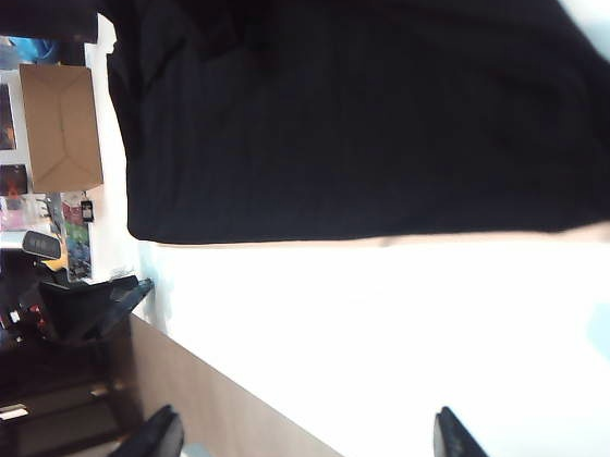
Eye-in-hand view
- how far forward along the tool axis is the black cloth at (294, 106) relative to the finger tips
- Along the gripper's pointing direction, the black cloth at (294, 106) lies ahead of the fingertips by 16.1 cm.
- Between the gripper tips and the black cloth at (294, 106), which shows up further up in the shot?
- In the shot, the black cloth at (294, 106) appears further up.
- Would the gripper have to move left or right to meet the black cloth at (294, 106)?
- In this image, the black cloth at (294, 106) sits on the gripper's left.
